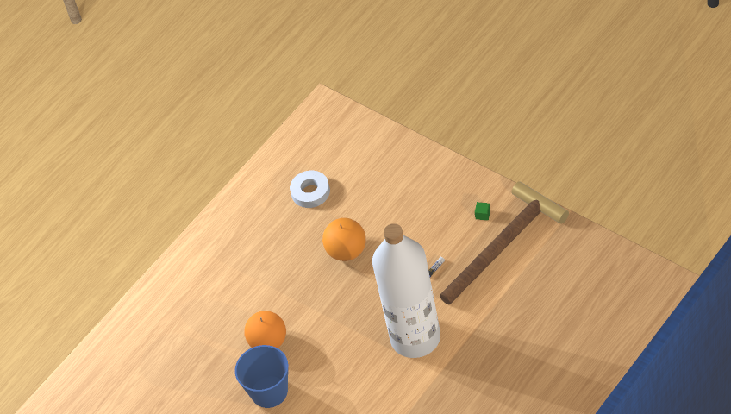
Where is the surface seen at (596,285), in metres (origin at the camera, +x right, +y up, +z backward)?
(0.399, -0.137, -3.465)

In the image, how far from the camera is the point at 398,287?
3.257 metres

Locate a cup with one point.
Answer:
(264, 375)

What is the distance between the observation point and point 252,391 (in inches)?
131.61

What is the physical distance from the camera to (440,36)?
4.932 m

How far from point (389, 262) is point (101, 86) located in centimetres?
192.6

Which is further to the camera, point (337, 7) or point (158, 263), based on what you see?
point (337, 7)

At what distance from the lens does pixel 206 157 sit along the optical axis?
15.759 feet

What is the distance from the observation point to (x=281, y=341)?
3.446 m

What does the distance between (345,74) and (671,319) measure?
75.30 inches

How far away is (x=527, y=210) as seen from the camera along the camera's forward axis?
3.549 m

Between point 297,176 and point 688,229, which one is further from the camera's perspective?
point 688,229

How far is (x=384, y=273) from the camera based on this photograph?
10.647 feet

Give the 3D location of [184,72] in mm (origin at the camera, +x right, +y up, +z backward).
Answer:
(-451, 333, -4975)

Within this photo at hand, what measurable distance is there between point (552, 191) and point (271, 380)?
1.353 m

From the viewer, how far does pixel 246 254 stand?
360.7cm

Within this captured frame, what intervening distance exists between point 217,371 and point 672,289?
2.617 feet

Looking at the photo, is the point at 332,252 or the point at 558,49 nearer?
the point at 332,252
